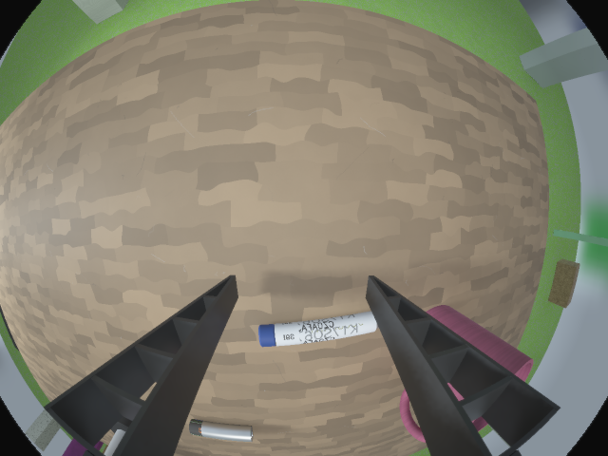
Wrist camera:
Along the camera's viewing axis, the battery at 221,430 is 14 cm out.
Of the point at 391,24 and the point at 510,245, the camera is farther from the point at 510,245.
From the lens, the marker at 316,330 is about 14 cm away.
Seen from the camera, the point at 337,228 lies at a depth of 15 cm.
